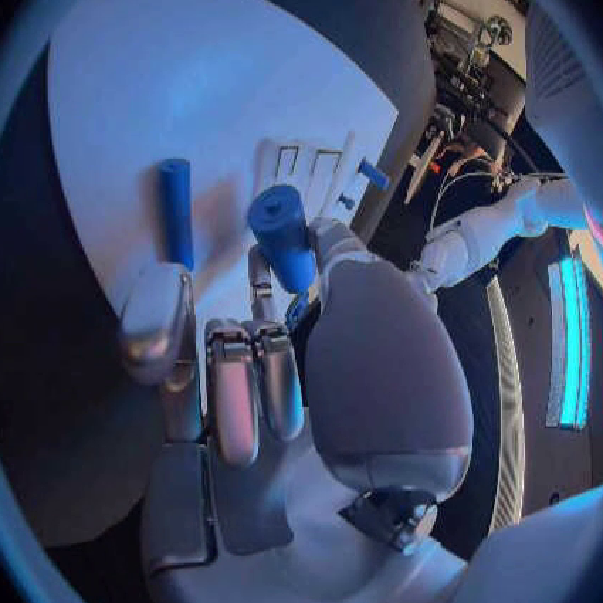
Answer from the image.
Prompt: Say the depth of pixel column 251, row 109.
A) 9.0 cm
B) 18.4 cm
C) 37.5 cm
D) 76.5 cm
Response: A

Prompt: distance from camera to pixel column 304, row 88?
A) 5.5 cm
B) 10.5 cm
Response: B

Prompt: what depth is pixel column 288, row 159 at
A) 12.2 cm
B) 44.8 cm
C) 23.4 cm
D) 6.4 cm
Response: A

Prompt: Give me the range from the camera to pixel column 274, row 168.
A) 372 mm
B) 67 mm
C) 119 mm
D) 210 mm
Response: C

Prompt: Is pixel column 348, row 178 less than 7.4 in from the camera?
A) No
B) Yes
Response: A

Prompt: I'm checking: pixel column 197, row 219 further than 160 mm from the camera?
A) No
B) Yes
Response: A

